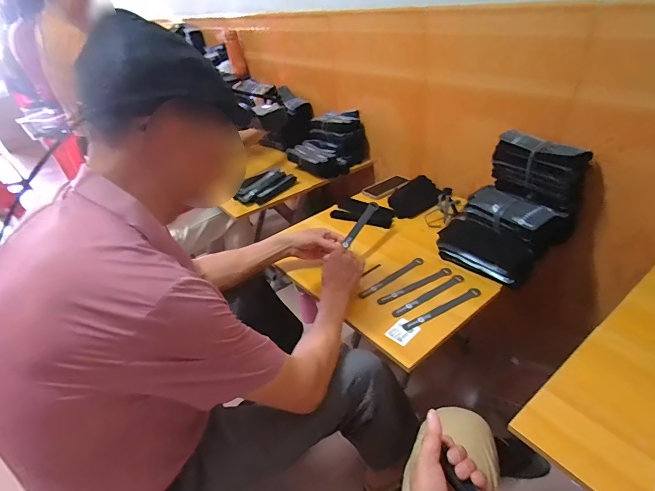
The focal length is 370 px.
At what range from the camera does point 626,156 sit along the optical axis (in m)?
0.88

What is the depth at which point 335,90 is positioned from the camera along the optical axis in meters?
1.71

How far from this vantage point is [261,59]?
2022 millimetres

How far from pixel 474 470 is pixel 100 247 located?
50.0cm

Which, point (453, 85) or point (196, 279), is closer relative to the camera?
point (196, 279)

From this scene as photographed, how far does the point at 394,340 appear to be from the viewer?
2.356 feet

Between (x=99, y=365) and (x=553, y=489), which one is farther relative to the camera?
(x=553, y=489)

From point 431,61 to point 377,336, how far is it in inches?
35.80

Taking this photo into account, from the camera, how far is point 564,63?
91.0 centimetres

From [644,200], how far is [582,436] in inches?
28.89

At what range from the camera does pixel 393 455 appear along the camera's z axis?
72.5 centimetres

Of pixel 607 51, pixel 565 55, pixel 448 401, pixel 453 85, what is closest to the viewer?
pixel 607 51

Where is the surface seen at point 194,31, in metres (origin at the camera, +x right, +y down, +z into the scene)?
(-0.756, -1.230, 2.316)

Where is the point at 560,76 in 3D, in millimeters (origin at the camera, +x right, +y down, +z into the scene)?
(611, -440, 950)

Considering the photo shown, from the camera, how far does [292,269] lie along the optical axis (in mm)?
941

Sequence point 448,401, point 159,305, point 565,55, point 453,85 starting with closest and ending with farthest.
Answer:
1. point 159,305
2. point 565,55
3. point 453,85
4. point 448,401

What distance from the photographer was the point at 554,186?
84.8 cm

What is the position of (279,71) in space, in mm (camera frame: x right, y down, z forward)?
(-234, -877, 1980)

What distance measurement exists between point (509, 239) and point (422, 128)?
2.037 feet

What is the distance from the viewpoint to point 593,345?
0.64 metres

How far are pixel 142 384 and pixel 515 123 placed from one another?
1247 millimetres

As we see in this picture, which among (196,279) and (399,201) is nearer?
(196,279)

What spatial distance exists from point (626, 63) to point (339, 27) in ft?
3.51
